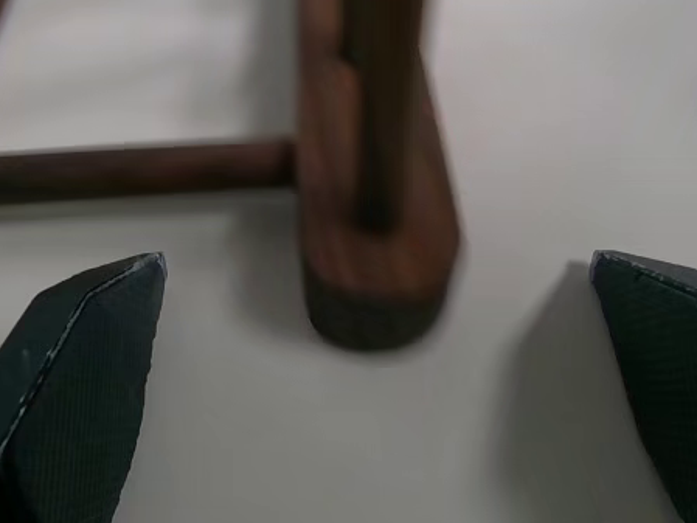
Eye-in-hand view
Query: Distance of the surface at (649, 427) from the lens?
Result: Approx. 0.09 m
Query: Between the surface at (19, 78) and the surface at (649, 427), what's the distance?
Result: Approx. 0.14 m
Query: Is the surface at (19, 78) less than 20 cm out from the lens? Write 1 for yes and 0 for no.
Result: 1
